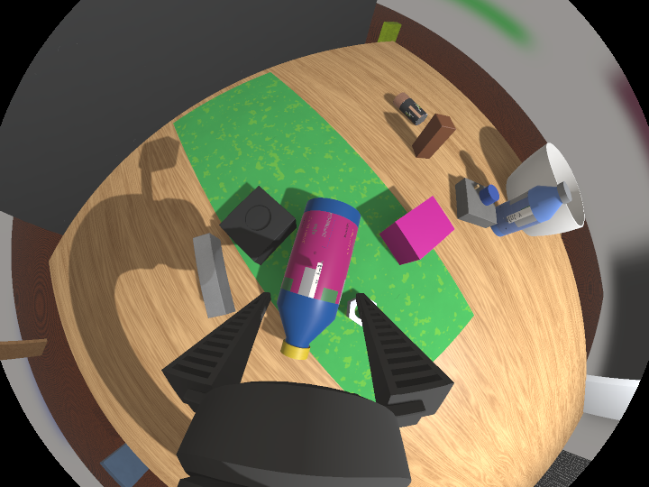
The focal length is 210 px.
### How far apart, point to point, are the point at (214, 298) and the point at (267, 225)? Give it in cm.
10.1 cm

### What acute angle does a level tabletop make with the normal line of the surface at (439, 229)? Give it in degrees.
90°

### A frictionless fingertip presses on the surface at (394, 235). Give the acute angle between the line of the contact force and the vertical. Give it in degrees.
90°

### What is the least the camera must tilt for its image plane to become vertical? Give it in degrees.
77°

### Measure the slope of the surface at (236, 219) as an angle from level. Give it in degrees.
0°

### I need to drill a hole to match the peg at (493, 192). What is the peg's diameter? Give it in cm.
2.8 cm

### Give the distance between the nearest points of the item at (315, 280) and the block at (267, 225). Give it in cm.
0.6 cm

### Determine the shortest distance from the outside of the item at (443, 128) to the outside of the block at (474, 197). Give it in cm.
6.3 cm

